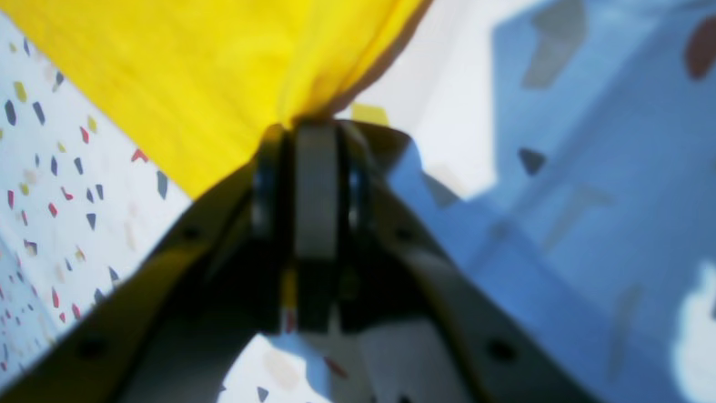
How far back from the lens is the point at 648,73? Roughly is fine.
9 centimeters
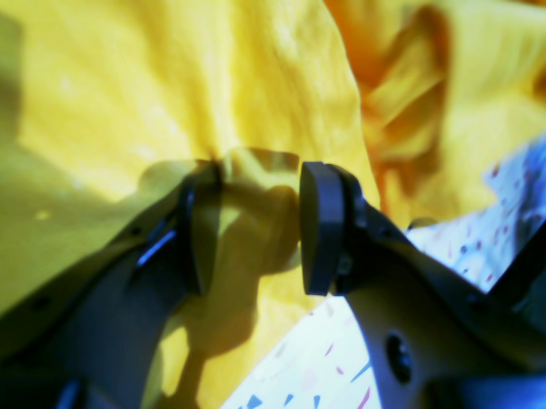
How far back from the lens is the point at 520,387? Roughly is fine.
4 centimeters
